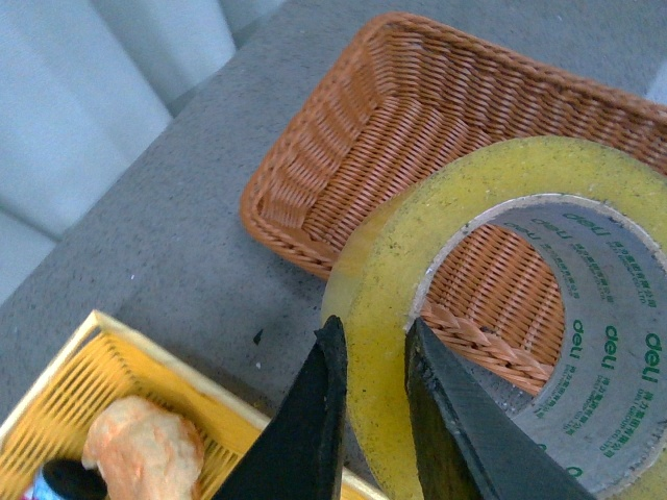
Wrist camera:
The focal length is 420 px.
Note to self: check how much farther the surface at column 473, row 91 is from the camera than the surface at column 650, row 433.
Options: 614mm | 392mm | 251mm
251mm

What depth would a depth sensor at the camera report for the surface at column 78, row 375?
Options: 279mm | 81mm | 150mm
279mm

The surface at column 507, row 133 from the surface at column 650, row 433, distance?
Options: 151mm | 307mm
307mm

